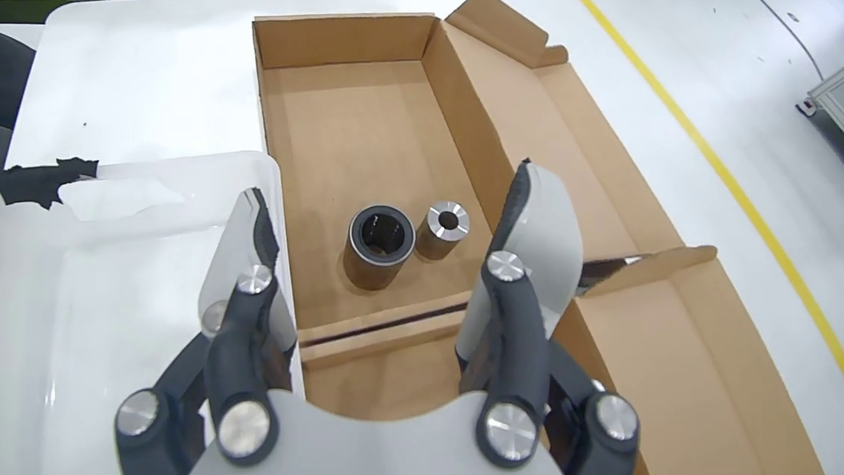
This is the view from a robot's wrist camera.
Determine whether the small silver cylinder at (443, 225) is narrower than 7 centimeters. yes
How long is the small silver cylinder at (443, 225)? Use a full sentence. End to end, the small silver cylinder at (443, 225) spans about 5.9 centimeters.
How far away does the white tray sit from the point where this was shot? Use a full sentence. From where the picture was taken, the white tray is about 26.7 centimeters away.
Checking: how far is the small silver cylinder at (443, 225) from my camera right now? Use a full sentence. The small silver cylinder at (443, 225) has a depth from the camera of 32.3 centimeters.
